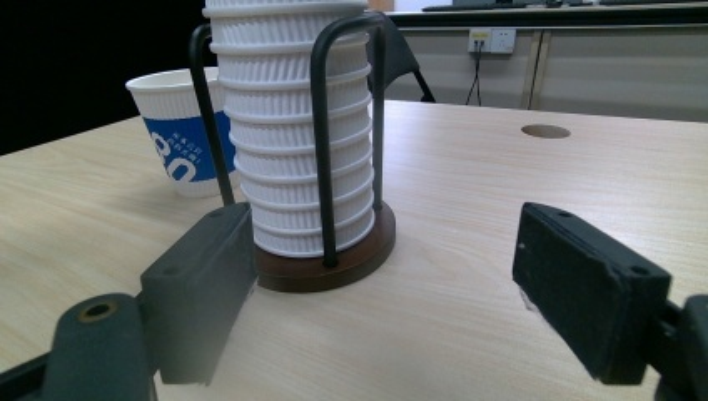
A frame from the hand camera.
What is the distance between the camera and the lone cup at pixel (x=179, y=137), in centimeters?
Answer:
27 centimeters
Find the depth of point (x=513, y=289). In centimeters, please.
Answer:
19 centimeters
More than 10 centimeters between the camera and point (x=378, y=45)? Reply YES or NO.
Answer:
YES
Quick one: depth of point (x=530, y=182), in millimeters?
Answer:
294 millimeters
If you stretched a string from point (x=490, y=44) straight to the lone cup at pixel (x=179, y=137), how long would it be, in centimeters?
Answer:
145 centimeters
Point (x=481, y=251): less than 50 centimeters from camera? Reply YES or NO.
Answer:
YES
